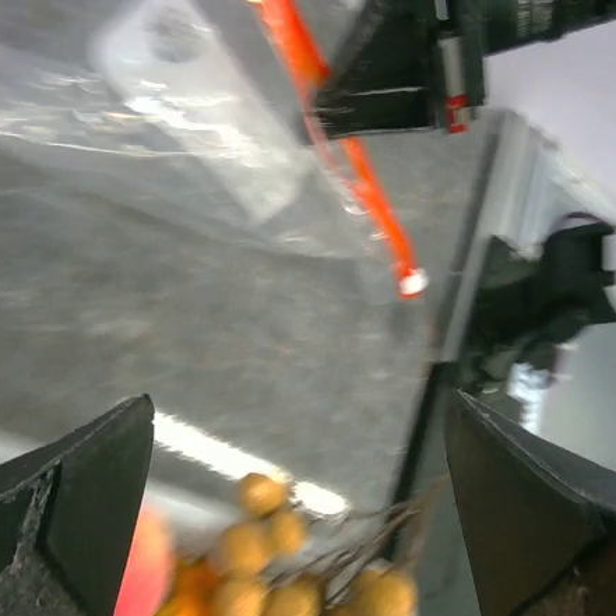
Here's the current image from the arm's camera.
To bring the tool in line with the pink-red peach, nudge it left.
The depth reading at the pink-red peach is 23 centimeters.
